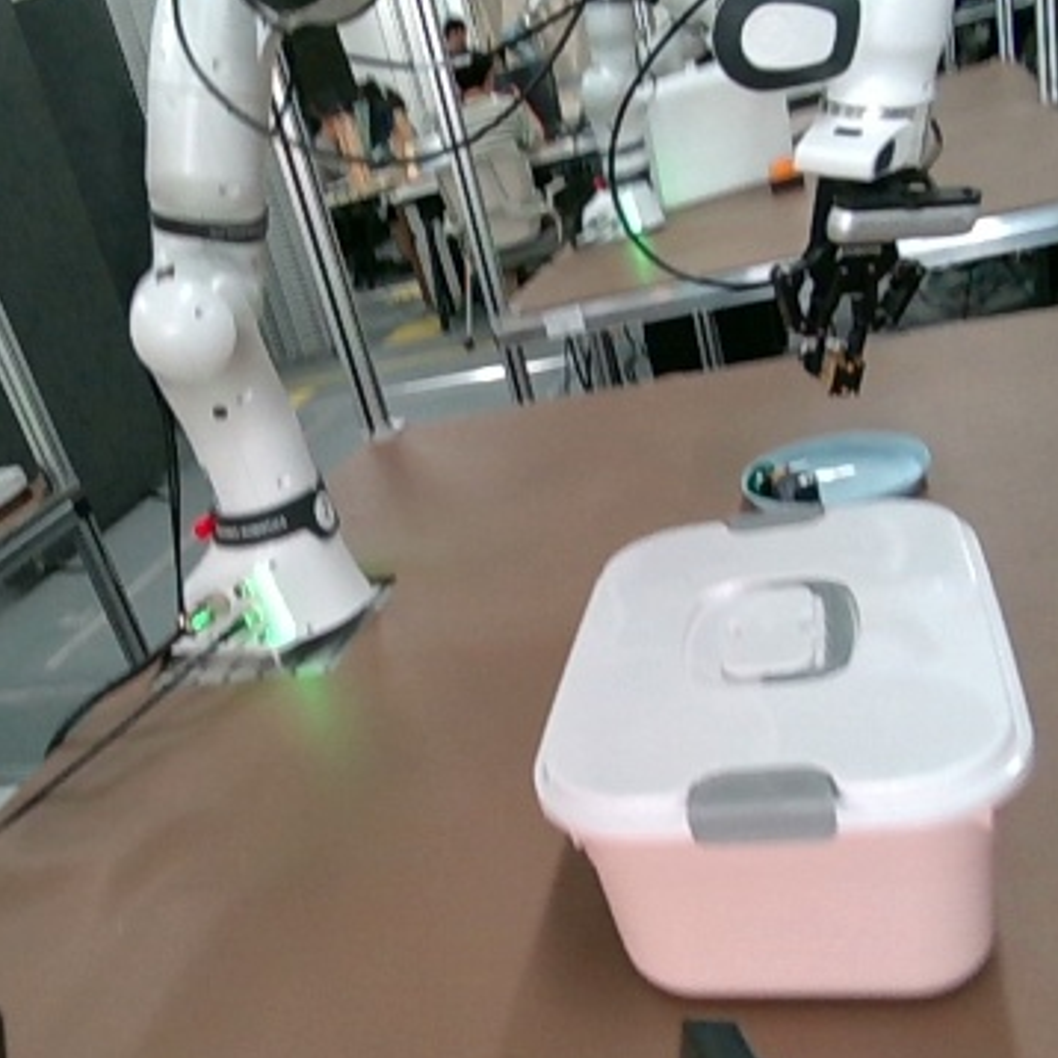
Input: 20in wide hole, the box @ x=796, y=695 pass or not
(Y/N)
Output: Y.
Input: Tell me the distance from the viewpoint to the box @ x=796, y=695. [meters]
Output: 0.599m.
